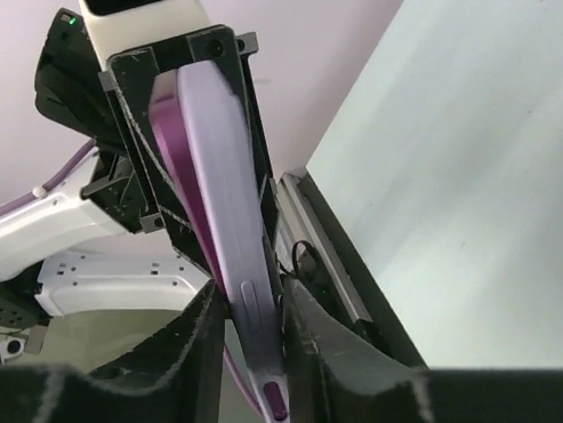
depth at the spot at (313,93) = 73.0cm
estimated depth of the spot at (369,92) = 64.0cm
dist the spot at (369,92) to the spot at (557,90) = 29.4cm
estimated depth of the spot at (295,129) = 75.7cm
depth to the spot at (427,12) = 57.8cm
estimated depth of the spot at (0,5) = 57.8cm
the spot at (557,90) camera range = 37.2cm
